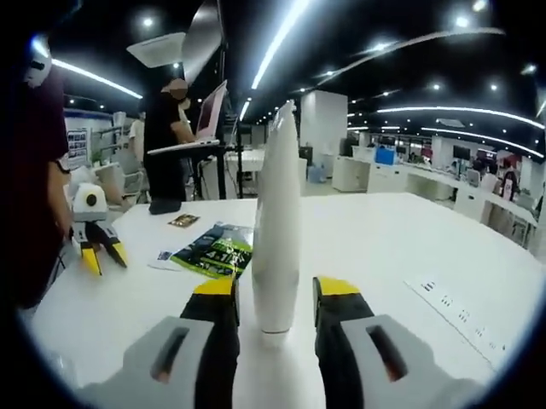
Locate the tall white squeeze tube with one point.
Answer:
(276, 226)

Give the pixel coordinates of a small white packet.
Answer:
(167, 258)

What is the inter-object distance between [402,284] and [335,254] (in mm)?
123

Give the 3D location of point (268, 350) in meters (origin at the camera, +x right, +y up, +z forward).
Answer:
(-0.008, -0.137, 0.120)

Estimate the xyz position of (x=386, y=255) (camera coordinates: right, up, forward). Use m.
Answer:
(0.191, -0.098, 0.263)

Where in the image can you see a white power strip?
(456, 311)

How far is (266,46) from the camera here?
238.2cm

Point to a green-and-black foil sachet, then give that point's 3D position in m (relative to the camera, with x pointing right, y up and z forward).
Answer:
(212, 252), at (-0.102, -0.085, 0.267)

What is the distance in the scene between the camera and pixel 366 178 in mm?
3309

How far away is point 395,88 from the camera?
310.1 centimetres

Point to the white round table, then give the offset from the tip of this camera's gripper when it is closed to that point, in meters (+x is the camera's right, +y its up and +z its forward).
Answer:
(410, 256), offset (0.233, -0.049, 0.122)

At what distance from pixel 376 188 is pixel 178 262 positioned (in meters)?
2.743

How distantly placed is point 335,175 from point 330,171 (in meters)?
0.918

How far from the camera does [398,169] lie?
200.1 centimetres

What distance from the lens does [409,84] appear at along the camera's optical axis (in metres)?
2.669

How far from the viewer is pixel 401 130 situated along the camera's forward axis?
427.6 centimetres

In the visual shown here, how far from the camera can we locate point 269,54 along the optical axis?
2309 millimetres

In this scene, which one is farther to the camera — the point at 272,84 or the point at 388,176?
the point at 272,84

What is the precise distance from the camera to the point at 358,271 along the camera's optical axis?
0.755ft

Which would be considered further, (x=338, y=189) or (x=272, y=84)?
(x=272, y=84)

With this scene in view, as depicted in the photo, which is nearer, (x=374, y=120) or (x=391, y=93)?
(x=391, y=93)

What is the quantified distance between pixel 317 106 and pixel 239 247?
476.6cm
